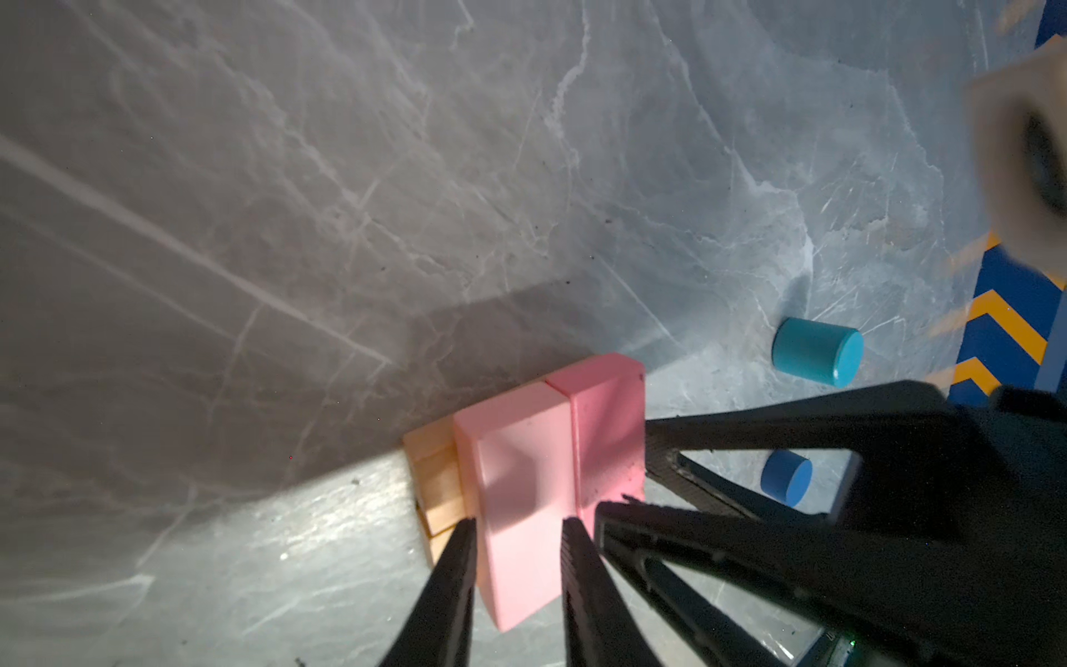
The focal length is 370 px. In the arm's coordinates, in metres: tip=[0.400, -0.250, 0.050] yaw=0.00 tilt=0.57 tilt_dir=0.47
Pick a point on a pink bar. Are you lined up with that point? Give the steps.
Pink bar: at (513, 432)
Going straight down, the gripper lands at: (503, 525)
Offset right in the image: about 0.004 m
Offset up in the image: about 0.024 m
Image right, in the arm's axes = (cos(yaw), sin(yaw)) = (cos(0.00), sin(0.00)) = (1.000, 0.000)
Image up, in the arm's axes = (-sin(yaw), cos(yaw)) = (0.000, 1.000)
Move = offset right * image right + offset up * image up = 0.004 * (1.000, 0.000) + 0.024 * (0.000, 1.000) = (0.004, 0.024) m
Goal = tip + move = (0.400, -0.250) + (0.004, 0.024) = (0.404, -0.226) m
Length of the move = sqrt(0.004^2 + 0.024^2) = 0.024 m
Lined up (within 0.02 m)? 0.024 >= 0.02, so no
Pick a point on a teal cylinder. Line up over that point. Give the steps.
Teal cylinder: at (817, 351)
Going straight down, the gripper lands at: (503, 525)
Offset right in the image: about 0.186 m
Offset up in the image: about 0.016 m
Image right, in the arm's axes = (cos(yaw), sin(yaw)) = (cos(0.00), sin(0.00)) = (1.000, 0.000)
Image up, in the arm's axes = (-sin(yaw), cos(yaw)) = (0.000, 1.000)
Move = offset right * image right + offset up * image up = 0.186 * (1.000, 0.000) + 0.016 * (0.000, 1.000) = (0.186, 0.016) m
Goal = tip + move = (0.400, -0.250) + (0.186, 0.016) = (0.586, -0.234) m
Length of the move = sqrt(0.186^2 + 0.016^2) = 0.187 m
Lined up to begin with (within 0.02 m)? 0.187 >= 0.02, so no
